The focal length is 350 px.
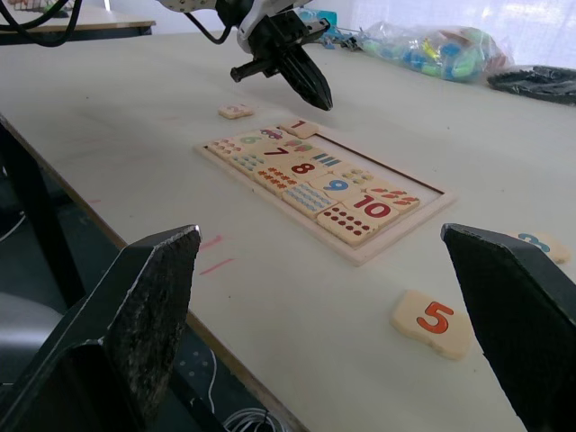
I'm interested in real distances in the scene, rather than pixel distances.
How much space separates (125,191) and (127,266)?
0.218 meters

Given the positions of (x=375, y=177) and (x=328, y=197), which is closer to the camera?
(x=328, y=197)

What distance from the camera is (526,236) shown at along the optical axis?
24.5 cm

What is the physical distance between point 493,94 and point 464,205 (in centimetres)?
38.9

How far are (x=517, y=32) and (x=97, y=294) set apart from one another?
0.956 m

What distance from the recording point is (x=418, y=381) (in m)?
0.155

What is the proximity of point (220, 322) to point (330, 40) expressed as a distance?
80.4 cm

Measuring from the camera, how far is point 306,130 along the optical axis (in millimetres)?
368

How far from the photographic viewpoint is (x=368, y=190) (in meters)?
0.278

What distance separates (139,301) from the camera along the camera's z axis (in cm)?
6.5

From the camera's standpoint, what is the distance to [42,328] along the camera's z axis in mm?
374

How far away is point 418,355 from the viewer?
16.6 centimetres

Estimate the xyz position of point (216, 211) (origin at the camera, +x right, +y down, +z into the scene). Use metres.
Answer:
(-0.051, -0.002, 0.251)

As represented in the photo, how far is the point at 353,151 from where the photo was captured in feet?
1.130

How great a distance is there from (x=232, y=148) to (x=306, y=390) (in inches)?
9.01

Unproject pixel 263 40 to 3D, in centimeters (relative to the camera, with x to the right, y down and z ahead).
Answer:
(-2.6, -18.6, 37.6)

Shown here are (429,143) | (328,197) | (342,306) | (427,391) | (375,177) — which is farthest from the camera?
(429,143)

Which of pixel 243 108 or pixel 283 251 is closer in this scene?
pixel 283 251

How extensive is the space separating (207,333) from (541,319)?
0.142 m

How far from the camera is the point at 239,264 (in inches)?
8.23

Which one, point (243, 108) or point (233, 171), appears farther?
point (243, 108)

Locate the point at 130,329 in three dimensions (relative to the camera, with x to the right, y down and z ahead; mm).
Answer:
(-28, 20, 61)

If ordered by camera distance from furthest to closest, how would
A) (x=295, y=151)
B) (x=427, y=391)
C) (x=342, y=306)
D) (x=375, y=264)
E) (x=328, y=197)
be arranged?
(x=295, y=151) → (x=328, y=197) → (x=375, y=264) → (x=342, y=306) → (x=427, y=391)
